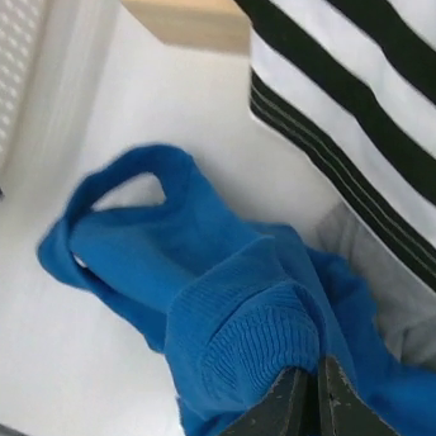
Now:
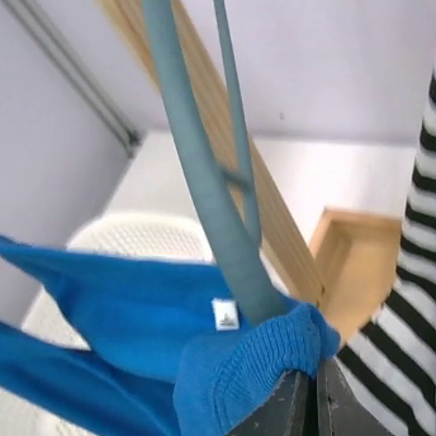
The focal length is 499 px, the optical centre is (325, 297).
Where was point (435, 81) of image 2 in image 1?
out of view
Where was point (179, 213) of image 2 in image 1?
out of view
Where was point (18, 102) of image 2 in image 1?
out of view
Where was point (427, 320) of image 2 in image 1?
out of view
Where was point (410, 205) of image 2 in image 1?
out of view
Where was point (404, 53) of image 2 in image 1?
out of view
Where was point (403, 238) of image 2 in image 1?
out of view
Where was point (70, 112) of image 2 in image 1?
out of view
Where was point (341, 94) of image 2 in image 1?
out of view
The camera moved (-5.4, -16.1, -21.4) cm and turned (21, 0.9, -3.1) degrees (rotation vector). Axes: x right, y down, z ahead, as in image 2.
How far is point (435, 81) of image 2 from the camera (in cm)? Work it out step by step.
In image 1: out of view, so can't triangulate
Estimated depth ~ 33.4 cm
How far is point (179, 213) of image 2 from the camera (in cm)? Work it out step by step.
In image 1: out of view, so can't triangulate
Estimated depth ~ 80.0 cm
